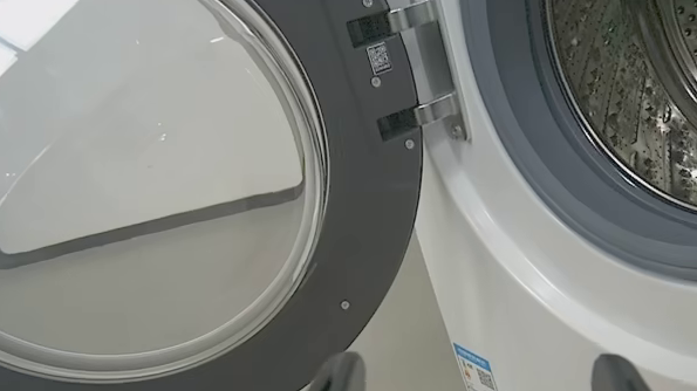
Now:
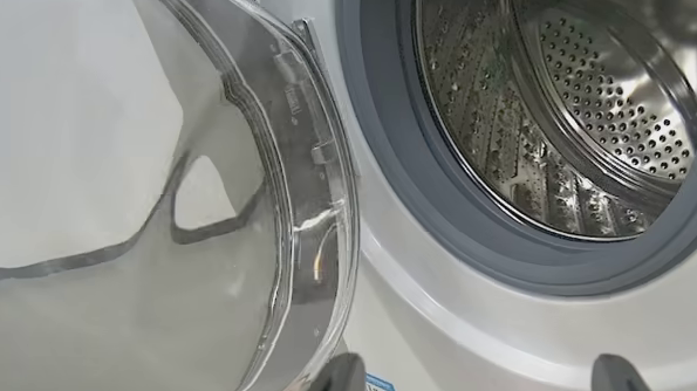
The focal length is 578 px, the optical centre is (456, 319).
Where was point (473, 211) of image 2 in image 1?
[593, 179]
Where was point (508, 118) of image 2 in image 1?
[630, 78]
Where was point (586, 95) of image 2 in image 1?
out of view
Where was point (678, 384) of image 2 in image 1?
out of view
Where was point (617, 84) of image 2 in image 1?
out of view
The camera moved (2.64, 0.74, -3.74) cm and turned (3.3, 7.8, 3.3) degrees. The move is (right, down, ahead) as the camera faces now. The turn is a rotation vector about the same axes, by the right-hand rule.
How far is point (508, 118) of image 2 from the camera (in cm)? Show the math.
Match in image 1: (630, 78)
Lens distortion: small
Corrected for the turn = (630, 78) rotated by (-3.3, -7.8, -3.3) degrees = (532, 116)
Shift in x = 532 - 508 = 24 px
Pixels from centre = 532 - 456 = 76 px
Depth = (focal length * move right - pixels from centre * move ahead) / shift = (578 * 2.64 - 76 * (-3.74)) / 24 = (1525.92 - (-284.24)) / 24 = 1810.16 / 24 = 75.4 cm
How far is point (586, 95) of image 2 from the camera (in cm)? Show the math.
Match in image 1: out of view, so can't triangulate
Depth by eye: about 74.9 cm
